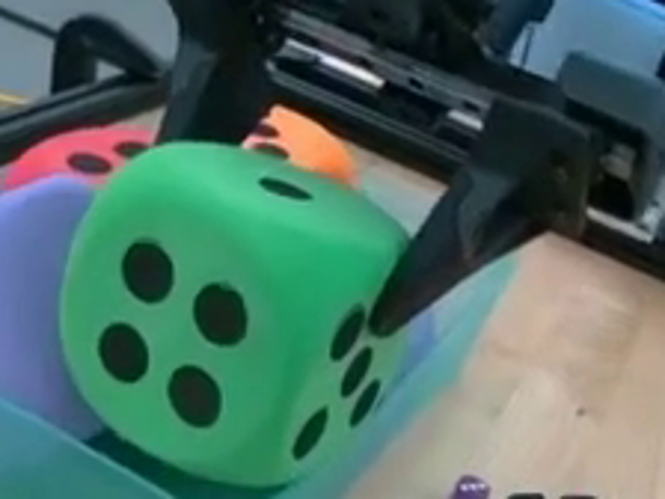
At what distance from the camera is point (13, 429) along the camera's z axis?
289 mm

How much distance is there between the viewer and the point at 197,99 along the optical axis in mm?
362

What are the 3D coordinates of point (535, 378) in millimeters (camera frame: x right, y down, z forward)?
(106, 67, 487)

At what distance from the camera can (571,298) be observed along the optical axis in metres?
0.572

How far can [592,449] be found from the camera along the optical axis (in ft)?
1.461

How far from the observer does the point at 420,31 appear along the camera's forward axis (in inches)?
12.58

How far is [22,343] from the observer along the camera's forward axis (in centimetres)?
32.3

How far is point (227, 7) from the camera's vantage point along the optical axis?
1.141 feet

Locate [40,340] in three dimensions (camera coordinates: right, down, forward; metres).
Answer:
(-0.094, 0.030, 0.327)

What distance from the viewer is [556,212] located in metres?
0.319

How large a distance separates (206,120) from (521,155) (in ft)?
0.404

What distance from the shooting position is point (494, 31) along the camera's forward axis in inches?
13.02

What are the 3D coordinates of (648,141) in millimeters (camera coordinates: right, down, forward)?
(104, -36, 311)

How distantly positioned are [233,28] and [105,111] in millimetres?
281
